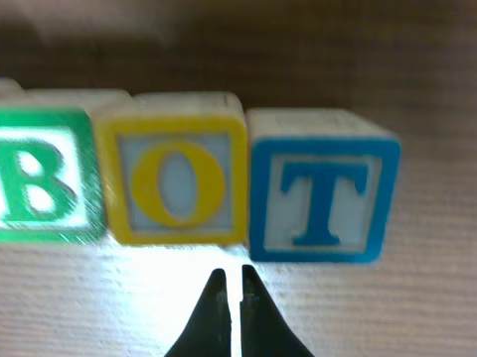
1. how far is the green block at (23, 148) off the gripper centerline, left or right?
40 millimeters left
2. In the picture from the camera on the wrist, what's the up/down difference between the green block and the gripper's direction line?
50 millimeters up
3. How far back from the lens is the green block?
Approx. 64 millimeters
